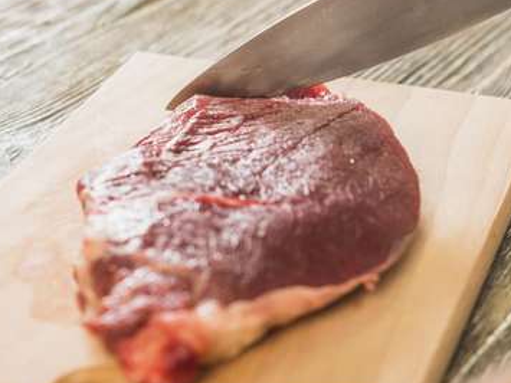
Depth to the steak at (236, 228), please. about 69.5 cm
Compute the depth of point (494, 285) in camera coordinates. about 73.5 cm
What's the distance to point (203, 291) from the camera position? about 67.8 cm
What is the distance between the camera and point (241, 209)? about 70.4 cm
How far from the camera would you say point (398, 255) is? about 71.6 cm
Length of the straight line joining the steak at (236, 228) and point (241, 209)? about 1.2 cm
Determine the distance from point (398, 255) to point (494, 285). about 4.5 cm
